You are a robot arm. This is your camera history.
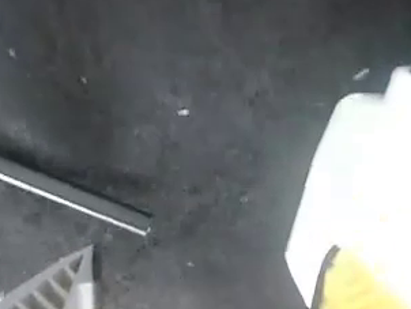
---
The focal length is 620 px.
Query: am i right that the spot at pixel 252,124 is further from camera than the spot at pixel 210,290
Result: no
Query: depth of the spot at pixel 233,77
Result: roughly 13.2 centimetres
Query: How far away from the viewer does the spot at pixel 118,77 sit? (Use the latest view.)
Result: roughly 12.7 centimetres
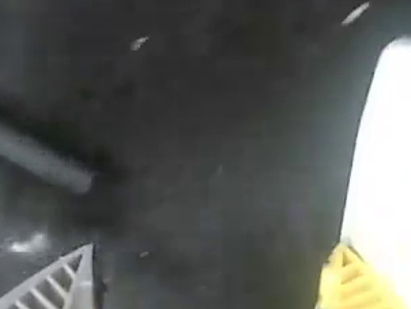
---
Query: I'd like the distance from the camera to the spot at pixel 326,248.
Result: roughly 13.6 centimetres
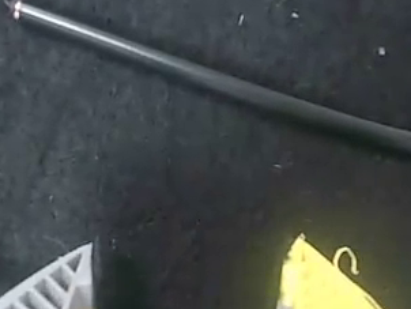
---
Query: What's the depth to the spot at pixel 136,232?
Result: roughly 13.1 centimetres
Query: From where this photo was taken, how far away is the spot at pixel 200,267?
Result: roughly 13.3 centimetres
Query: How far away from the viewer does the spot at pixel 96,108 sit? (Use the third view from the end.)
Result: roughly 12.9 centimetres
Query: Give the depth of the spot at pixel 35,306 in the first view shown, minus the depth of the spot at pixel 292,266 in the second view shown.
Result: -3.3 centimetres
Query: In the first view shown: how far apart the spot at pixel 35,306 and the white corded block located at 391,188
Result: roughly 7.5 centimetres
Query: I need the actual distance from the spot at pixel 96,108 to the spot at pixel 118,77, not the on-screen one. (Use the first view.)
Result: roughly 0.8 centimetres
